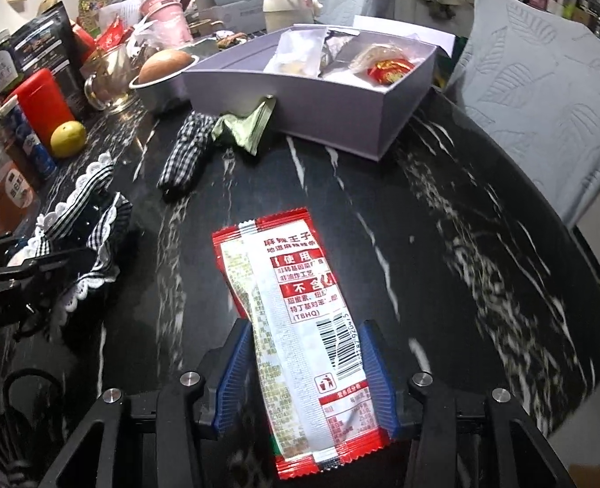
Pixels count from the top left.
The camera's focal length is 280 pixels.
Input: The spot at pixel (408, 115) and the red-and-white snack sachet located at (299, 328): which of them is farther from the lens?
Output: The spot at pixel (408, 115)
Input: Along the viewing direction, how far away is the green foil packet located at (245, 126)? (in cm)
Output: 20.9 centimeters
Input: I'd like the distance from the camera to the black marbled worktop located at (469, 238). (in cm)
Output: 15.4 centimeters
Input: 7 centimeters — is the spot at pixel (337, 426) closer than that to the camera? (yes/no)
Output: No
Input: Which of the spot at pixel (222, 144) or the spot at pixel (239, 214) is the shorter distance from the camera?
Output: The spot at pixel (239, 214)
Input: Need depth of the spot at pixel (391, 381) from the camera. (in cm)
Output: 7.5 centimeters
